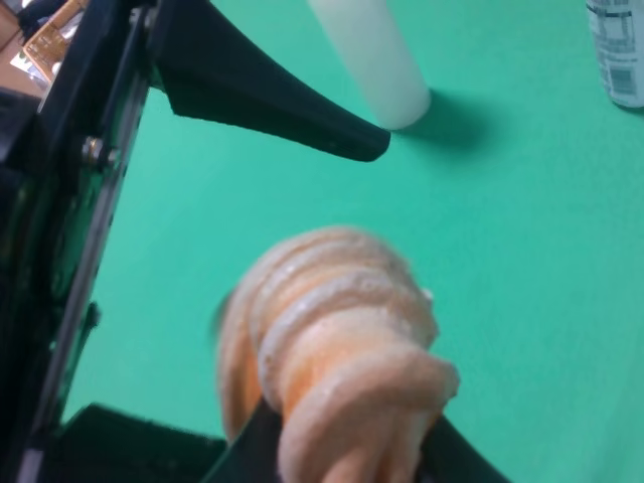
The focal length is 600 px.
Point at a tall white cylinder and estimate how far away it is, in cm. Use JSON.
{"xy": [360, 27], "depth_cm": 45.0}
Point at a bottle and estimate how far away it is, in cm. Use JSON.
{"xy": [616, 19], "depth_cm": 37.5}
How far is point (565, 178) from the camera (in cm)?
41.9
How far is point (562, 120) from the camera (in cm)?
45.0
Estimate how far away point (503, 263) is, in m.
0.40
